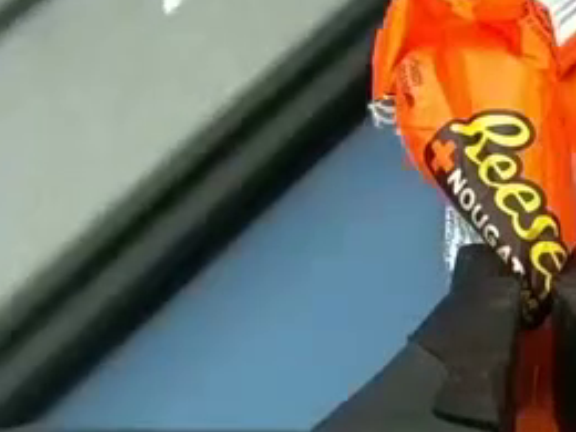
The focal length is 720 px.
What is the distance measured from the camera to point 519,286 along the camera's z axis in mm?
88

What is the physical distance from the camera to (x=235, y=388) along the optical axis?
17.8 centimetres

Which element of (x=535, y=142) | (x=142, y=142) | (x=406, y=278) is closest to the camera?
(x=535, y=142)

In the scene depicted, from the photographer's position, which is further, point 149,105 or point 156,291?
point 149,105

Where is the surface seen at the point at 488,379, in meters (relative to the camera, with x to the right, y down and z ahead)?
(0.019, 0.015, 0.066)

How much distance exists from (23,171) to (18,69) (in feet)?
0.698

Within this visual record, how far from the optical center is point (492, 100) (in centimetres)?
10.0

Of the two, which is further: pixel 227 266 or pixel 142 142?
pixel 142 142

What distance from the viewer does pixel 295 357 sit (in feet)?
0.575

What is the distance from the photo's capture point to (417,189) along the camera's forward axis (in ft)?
0.587

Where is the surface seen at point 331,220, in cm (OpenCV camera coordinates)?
(1.1, 0.1, 18.4)

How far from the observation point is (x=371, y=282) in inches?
6.90

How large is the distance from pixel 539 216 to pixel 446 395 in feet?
0.130

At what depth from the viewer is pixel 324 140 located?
186 millimetres

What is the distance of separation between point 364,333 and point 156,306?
0.174ft

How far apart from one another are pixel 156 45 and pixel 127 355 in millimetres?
1220

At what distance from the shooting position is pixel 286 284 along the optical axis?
7.18 inches

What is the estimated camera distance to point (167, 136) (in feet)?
4.156

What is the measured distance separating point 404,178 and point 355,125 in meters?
0.020

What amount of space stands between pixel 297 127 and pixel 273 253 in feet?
0.106

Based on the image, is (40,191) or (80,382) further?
(40,191)

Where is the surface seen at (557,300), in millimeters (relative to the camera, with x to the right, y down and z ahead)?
(33, 11, 85)

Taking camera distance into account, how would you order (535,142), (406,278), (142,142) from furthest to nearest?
1. (142,142)
2. (406,278)
3. (535,142)
